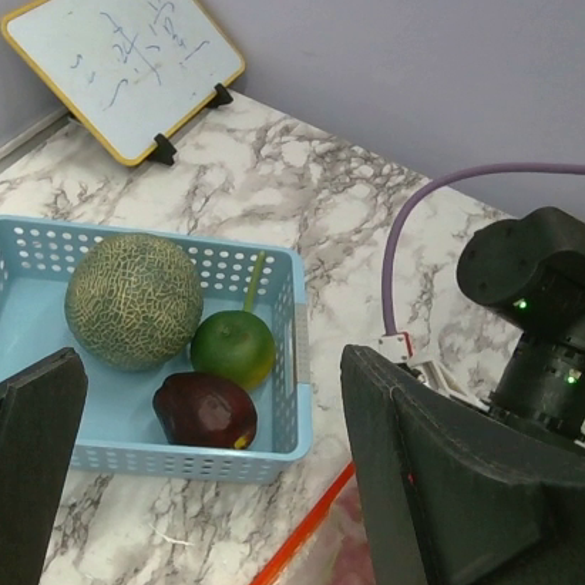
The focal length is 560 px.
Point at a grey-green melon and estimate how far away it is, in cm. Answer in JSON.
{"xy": [134, 295], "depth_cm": 43.7}
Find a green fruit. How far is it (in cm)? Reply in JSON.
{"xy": [231, 346], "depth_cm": 48.6}
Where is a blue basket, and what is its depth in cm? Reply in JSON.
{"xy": [0, 320], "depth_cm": 53.3}
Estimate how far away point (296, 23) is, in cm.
75.9
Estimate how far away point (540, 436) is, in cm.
34.3
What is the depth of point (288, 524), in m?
0.460
